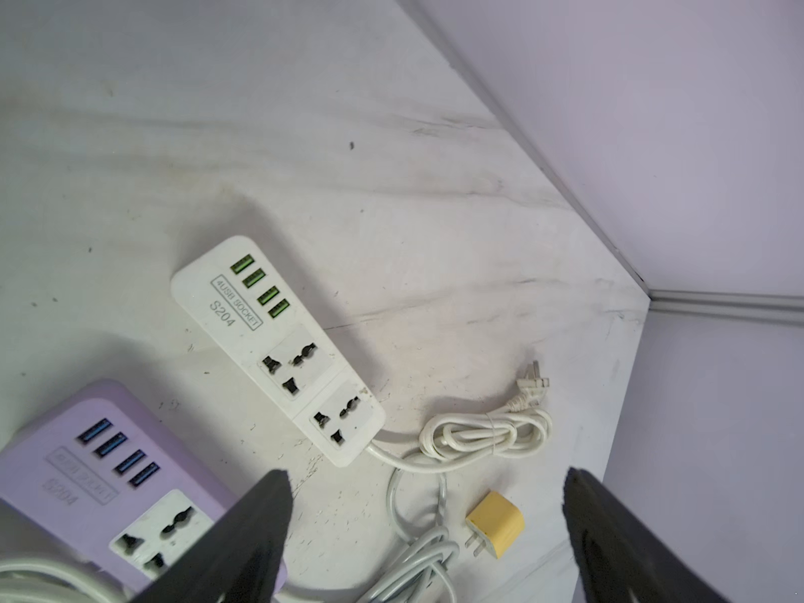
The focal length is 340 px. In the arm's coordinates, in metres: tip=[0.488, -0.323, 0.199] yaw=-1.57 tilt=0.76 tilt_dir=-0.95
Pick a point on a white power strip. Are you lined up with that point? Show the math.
White power strip: at (281, 349)
Spot straight below the gripper: (289, 371)
Error right in the image ≈ -0.004 m
Error up in the image ≈ 0.014 m
Image right, in the arm's axes = (cos(yaw), sin(yaw)) = (cos(-1.57), sin(-1.57)) = (0.001, -1.000)
Image up, in the arm's axes = (-sin(yaw), cos(yaw)) = (1.000, 0.001)
Move = error right × image right + error up × image up = -0.004 × (0.001, -1.000) + 0.014 × (1.000, 0.001) = (0.014, 0.004) m
Target = tip + move = (0.488, -0.323) + (0.014, 0.004) = (0.502, -0.319) m
Distance to move = √(0.014² + 0.004²) = 0.015 m
Lined up (within 0.02 m)? 0.015 < 0.02, so yes
